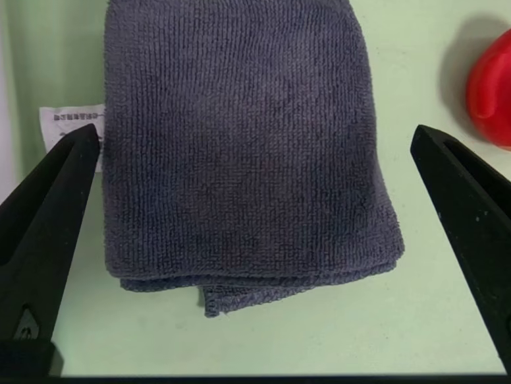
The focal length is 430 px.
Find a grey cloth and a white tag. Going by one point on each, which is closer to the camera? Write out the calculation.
Grey cloth: at (249, 211), depth ≈ 13.2 cm
White tag: at (64, 119), depth ≈ 15.9 cm
Comparison: 13.2 < 15.9
Closer to the camera: grey cloth
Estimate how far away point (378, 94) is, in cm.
17.7
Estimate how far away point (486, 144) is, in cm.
18.3
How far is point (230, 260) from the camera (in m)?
0.132
